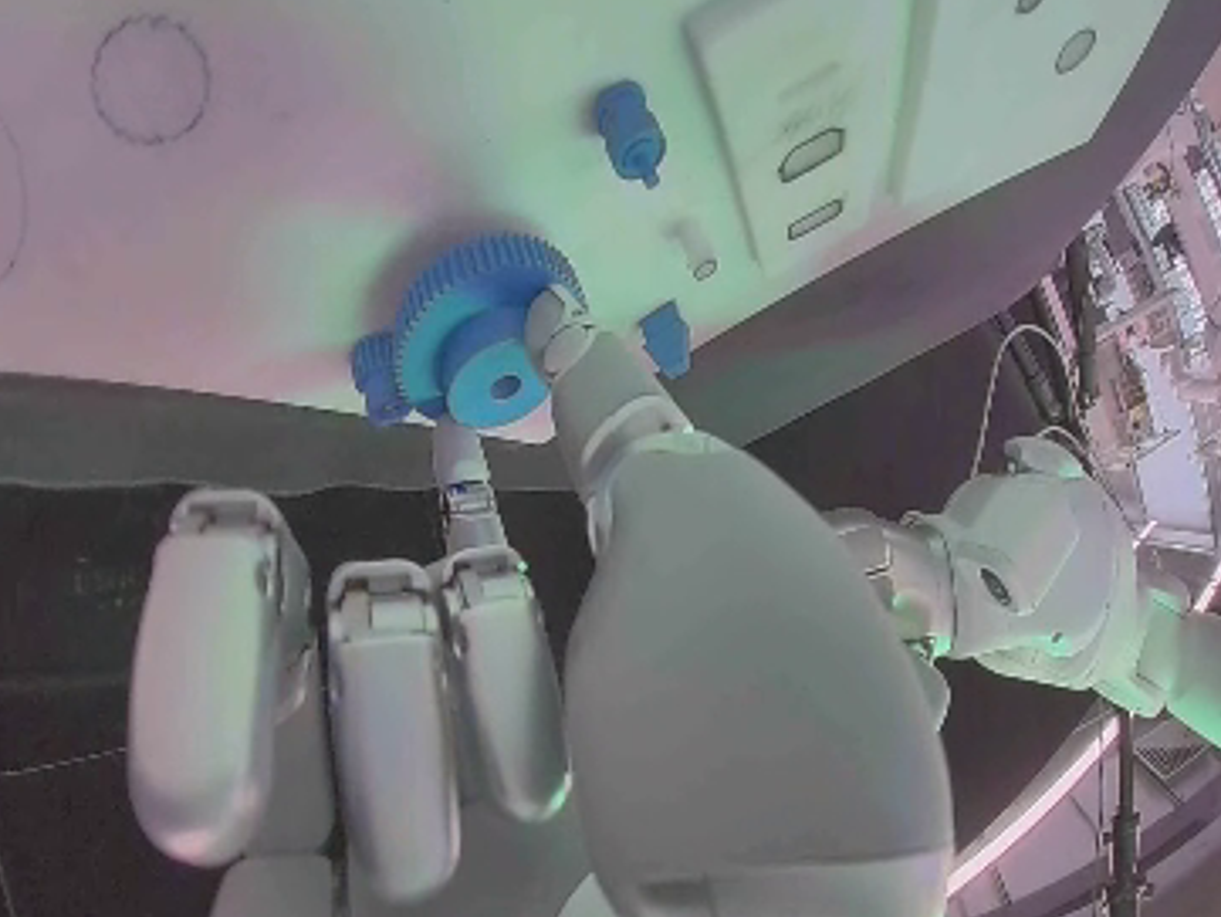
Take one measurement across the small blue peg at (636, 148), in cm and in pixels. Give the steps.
Physical span: about 2.3 cm
Endpoints: (612, 86), (652, 187)
Span in the image = sqrt((652 - 612)^2 + (187 - 86)^2) = 109 px
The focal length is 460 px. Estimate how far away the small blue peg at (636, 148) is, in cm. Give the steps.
Distance = focal length * physical span / span in the image = 460 * 2.3 / 109 = 9.7 cm
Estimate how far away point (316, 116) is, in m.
0.07
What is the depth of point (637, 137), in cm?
9.0
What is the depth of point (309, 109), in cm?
6.7
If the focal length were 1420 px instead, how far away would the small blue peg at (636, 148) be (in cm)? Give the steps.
Distance = focal length * physical span / span in the image = 1420 * 2.3 / 109 = 30.0 cm
